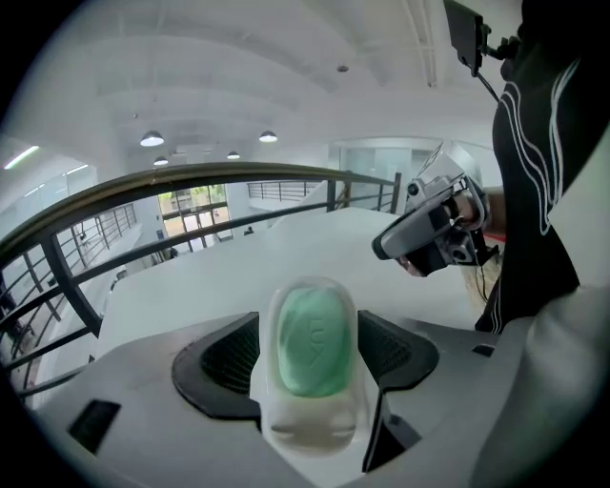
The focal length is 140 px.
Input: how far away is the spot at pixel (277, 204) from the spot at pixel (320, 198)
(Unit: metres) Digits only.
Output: 2.90
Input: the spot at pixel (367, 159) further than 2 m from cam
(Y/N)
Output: Y
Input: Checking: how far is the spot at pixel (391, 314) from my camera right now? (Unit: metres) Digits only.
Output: 0.19
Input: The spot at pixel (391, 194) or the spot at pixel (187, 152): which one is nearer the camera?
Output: spot at pixel (391, 194)
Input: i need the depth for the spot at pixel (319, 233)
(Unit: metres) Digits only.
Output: 0.51
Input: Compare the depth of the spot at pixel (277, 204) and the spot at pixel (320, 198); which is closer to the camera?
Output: spot at pixel (320, 198)
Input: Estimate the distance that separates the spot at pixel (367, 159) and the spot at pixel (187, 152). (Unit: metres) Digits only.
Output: 6.36
